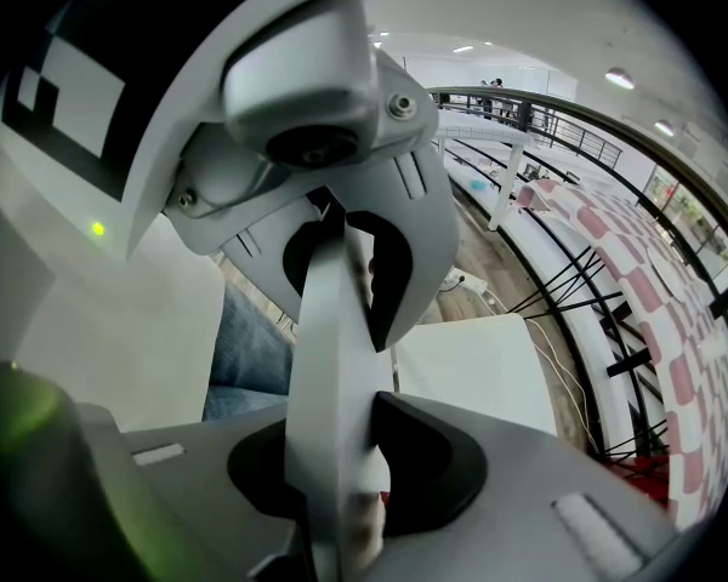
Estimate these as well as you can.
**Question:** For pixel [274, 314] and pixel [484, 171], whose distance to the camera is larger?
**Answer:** pixel [484, 171]

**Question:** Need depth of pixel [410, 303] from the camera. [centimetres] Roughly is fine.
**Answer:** 10 centimetres

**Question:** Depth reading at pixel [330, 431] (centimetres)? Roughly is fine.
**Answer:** 4 centimetres

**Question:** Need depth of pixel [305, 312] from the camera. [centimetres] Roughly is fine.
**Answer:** 6 centimetres

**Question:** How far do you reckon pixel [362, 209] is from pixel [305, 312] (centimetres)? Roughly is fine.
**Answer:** 5 centimetres

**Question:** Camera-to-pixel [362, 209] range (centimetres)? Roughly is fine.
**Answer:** 7 centimetres

